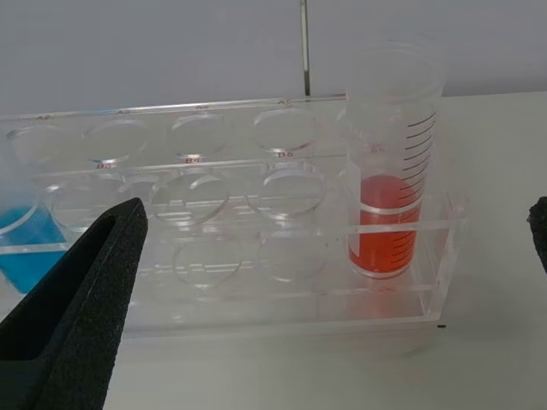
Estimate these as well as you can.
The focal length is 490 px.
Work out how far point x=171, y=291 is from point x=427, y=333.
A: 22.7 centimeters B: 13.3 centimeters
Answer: B
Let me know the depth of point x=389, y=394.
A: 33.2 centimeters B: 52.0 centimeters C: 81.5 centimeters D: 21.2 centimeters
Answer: D
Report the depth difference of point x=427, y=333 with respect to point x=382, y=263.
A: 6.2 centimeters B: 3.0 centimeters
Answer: B
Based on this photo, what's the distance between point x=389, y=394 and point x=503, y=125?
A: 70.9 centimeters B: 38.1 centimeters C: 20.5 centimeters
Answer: C
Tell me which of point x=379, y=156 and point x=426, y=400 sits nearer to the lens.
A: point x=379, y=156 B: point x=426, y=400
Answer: A
